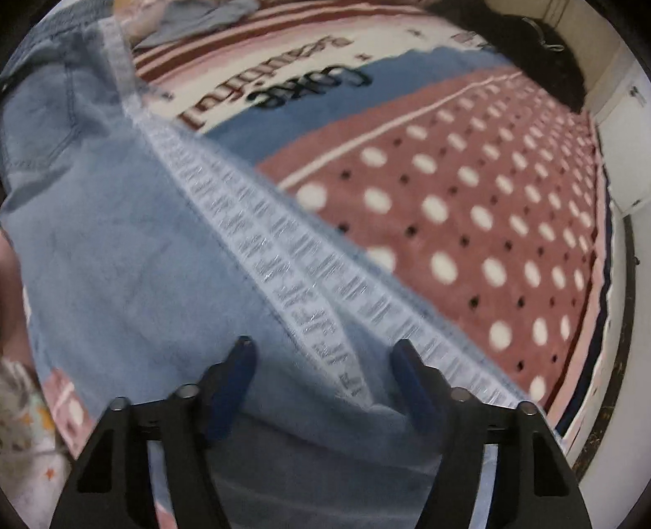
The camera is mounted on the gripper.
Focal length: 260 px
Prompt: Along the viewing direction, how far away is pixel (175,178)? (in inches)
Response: The camera's distance to pixel (175,178) comes out to 6.1 inches.

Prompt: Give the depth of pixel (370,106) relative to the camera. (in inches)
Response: From the lens, pixel (370,106) is about 8.2 inches away.

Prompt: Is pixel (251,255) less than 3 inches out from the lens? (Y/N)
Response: N

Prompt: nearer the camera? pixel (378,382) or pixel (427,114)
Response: Comparing how far pixel (378,382) and pixel (427,114) are from the camera, the nearer is pixel (378,382).

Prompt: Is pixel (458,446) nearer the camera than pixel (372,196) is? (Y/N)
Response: Y

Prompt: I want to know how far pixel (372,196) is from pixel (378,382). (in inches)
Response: As the crow flies, pixel (372,196) to pixel (378,382) is 4.4 inches.

